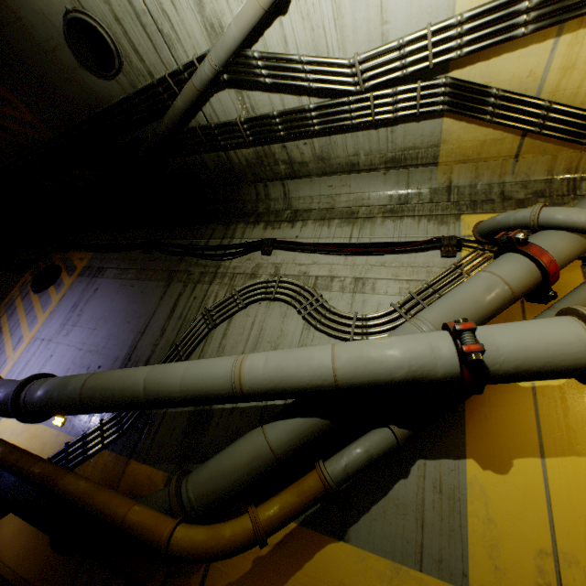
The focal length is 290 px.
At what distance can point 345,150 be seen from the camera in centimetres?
495

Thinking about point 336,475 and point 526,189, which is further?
point 526,189

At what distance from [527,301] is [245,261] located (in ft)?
14.1

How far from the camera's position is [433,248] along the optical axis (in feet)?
14.5

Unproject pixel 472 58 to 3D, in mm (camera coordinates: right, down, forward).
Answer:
(2153, -2824, 3523)

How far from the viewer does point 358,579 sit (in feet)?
9.14

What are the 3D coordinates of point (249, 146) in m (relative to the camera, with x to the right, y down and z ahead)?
(-0.80, -2.68, 5.37)

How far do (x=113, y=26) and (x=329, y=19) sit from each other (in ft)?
10.3

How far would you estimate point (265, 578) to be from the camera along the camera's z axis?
299 cm

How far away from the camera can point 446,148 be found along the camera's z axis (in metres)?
4.51

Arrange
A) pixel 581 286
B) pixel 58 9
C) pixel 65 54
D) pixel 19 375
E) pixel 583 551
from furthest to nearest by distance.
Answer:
pixel 19 375
pixel 65 54
pixel 58 9
pixel 581 286
pixel 583 551

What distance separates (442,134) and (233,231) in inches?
158

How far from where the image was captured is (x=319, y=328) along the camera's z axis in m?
4.23

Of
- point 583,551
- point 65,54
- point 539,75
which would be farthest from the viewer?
point 65,54

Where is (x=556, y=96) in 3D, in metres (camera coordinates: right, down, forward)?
(3.27, -2.44, 3.63)

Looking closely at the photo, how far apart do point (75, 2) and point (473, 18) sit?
517cm

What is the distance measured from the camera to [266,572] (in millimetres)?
3014

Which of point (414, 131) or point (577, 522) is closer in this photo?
point (577, 522)

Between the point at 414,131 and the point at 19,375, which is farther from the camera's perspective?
the point at 19,375

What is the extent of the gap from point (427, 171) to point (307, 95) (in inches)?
90.0

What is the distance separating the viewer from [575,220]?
3.08 meters

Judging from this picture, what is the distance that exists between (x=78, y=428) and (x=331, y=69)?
21.3ft

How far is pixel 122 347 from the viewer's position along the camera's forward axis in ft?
17.4
